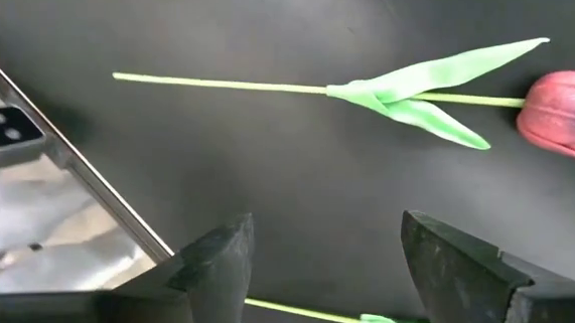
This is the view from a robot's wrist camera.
The distance between the lens and the tulip @ (570, 114) is 0.165m.
From the viewpoint, pixel (77, 247) is farther than pixel (375, 230) by approximately 0.099m.
Looking through the camera, pixel (232, 240) is about 0.079m away.
Pixel (498, 6) lies at roughly 0.176m from the camera.
Comparing how far pixel (353, 250) and pixel (193, 197) are from the camera, the nearer is pixel (353, 250).
